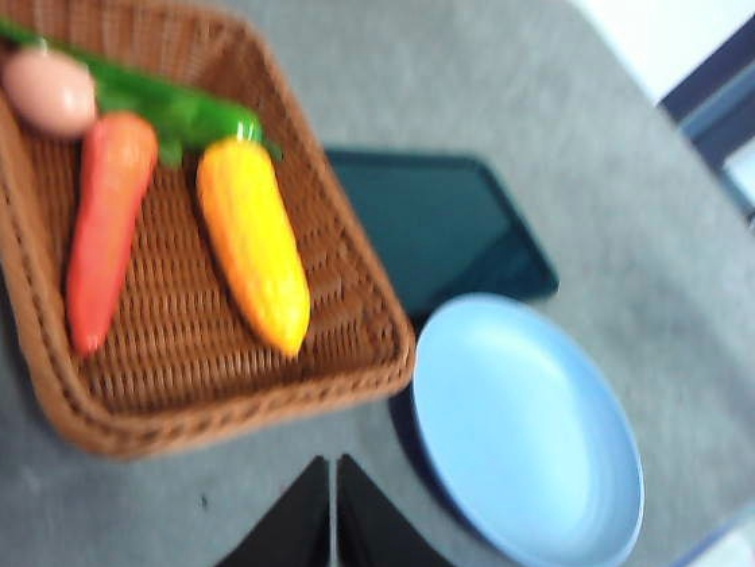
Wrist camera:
(1) Viewed in portrait after an anticlockwise quarter-turn, does the long orange-yellow corn cob lie toward the top or bottom?
Solution: bottom
(2) To push the long orange-yellow corn cob off the nearer of the photo's left and right edges, which side of it do I poke, right or left?
Solution: right
